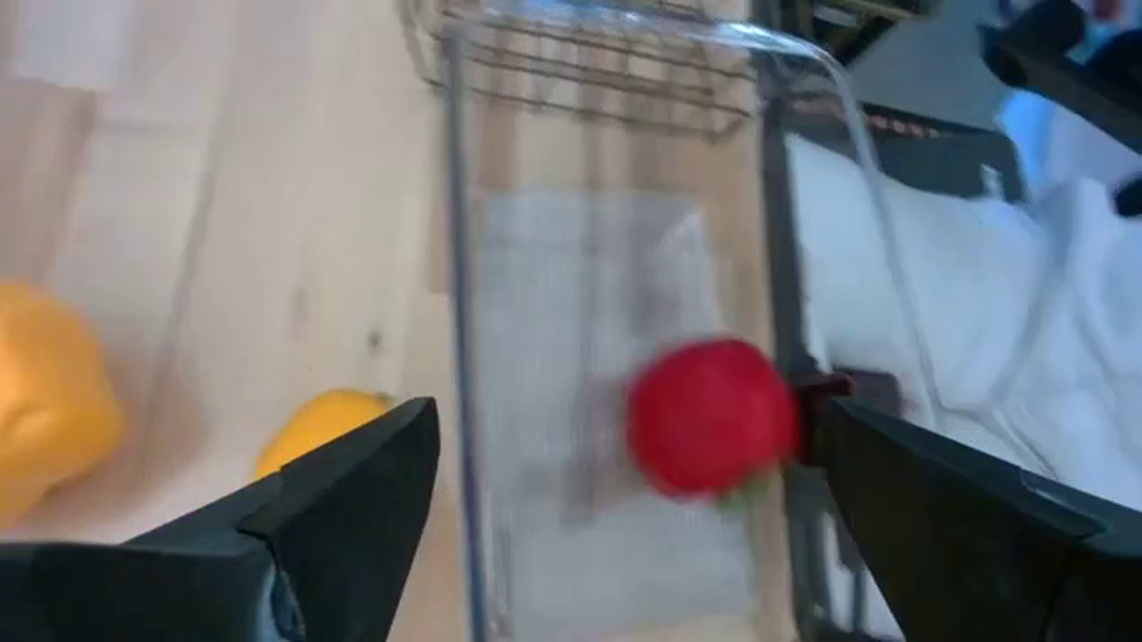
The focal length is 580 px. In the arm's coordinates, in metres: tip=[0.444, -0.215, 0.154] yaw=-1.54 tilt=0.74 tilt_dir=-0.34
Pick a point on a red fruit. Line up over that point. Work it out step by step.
Red fruit: at (711, 407)
Going straight down, the gripper lands at: (492, 482)
Gap right in the image ≈ 0.078 m
Gap up in the image ≈ 0.028 m
Image right, in the arm's axes = (cos(yaw), sin(yaw)) = (cos(-1.54), sin(-1.54)) = (0.031, -1.000)
Image up, in the arm's axes = (-sin(yaw), cos(yaw)) = (1.000, 0.031)
Move = gap right · image right + gap up · image up = 0.078 · (0.031, -1.000) + 0.028 · (1.000, 0.031) = (0.030, -0.077) m
Goal = tip + move = (0.444, -0.215) + (0.030, -0.077) = (0.474, -0.292) m
Distance to move = √(0.030² + (-0.077)²) = 0.083 m
Already lined up (within 0.02 m)? 0.083 ≥ 0.02, so no
